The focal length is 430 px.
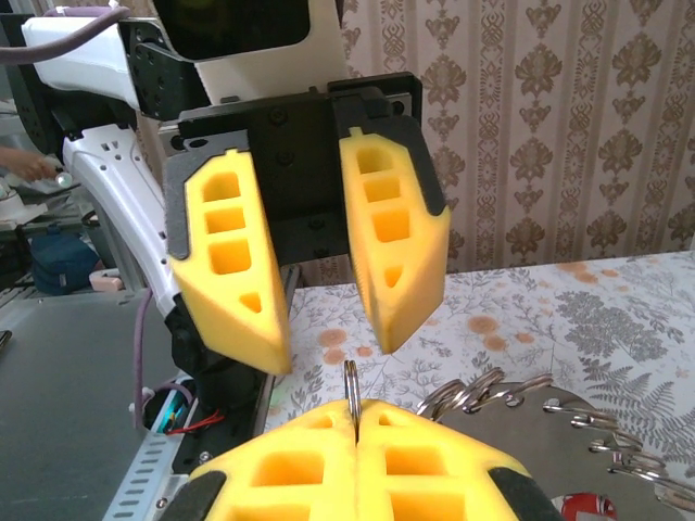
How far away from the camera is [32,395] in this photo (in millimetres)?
536

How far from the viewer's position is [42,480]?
0.423 metres

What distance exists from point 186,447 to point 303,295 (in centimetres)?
30.2

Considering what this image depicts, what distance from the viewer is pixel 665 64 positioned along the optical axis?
0.619 m

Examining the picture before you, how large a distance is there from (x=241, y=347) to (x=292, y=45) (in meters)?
0.096

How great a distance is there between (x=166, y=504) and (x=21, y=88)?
398mm

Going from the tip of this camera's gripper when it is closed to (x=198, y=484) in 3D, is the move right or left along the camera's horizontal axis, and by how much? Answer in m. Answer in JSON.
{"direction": "left", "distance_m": 0.023}

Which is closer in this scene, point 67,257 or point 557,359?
point 557,359

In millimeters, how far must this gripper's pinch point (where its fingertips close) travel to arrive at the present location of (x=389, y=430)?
20

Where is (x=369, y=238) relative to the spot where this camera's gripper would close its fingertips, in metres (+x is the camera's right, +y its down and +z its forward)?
(0.004, -0.041, 0.019)

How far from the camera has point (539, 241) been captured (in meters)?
0.751

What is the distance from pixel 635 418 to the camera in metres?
0.409

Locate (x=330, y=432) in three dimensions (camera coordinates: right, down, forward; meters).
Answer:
(-0.004, 0.030, 0.075)

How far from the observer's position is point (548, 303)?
1.942ft

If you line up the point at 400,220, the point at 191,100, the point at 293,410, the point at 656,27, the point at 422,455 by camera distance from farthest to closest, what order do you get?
the point at 656,27 → the point at 293,410 → the point at 191,100 → the point at 400,220 → the point at 422,455

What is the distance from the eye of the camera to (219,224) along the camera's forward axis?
11.9 cm

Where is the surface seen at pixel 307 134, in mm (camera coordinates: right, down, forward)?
(-15, -44, 149)

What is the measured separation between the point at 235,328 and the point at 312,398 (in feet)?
1.323

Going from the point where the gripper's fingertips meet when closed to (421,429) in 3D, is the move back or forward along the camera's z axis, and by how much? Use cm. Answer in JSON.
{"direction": "back", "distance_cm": 1.8}

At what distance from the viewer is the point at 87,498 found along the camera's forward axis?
15.70 inches

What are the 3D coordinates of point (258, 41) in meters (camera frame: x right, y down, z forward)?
(-0.028, -0.068, 0.130)

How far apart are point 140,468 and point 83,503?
5.3 centimetres

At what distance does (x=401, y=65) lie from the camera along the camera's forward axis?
62.2 cm

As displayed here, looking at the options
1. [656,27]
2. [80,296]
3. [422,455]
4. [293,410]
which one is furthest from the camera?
[80,296]

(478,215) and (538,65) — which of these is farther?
(478,215)

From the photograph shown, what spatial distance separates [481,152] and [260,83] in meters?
0.596
